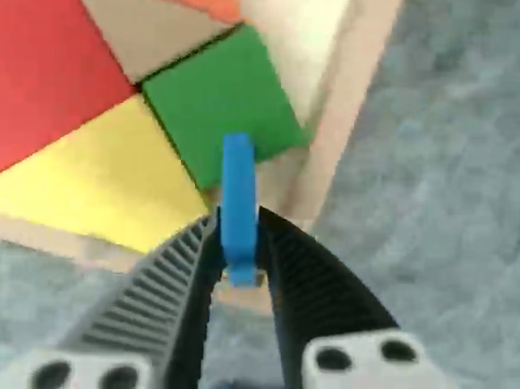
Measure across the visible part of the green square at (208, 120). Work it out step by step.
Physical span ~ 3.6 cm
Edges: (170, 141), (278, 82)
Span in the image = sqrt((278 - 170)**2 + (141 - 82)**2) = 123 px
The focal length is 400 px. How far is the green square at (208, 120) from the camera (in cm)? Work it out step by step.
Distance = focal length * physical span / span in the image = 400 * 3.6 / 123 = 11.7 cm
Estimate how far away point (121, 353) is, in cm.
7.6
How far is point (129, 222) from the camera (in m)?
0.128
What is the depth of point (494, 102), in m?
0.120
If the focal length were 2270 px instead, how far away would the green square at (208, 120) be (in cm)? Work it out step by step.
Distance = focal length * physical span / span in the image = 2270 * 3.6 / 123 = 66.4 cm
